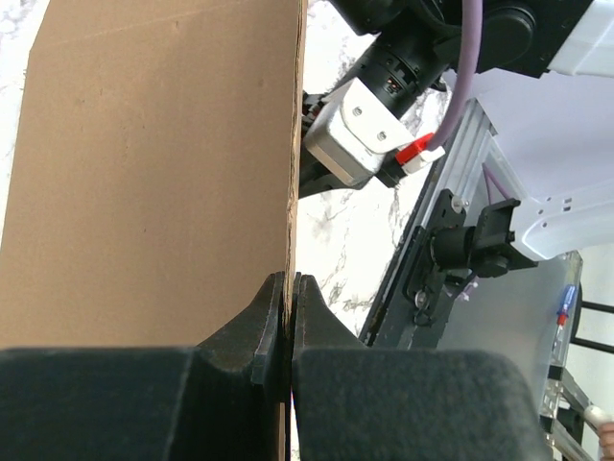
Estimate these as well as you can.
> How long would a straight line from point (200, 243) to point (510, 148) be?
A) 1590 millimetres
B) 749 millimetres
B
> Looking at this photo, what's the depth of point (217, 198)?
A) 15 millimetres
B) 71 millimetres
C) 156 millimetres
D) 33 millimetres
C
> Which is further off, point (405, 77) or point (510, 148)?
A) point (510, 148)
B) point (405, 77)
A
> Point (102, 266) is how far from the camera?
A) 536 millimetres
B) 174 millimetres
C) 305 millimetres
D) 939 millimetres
B
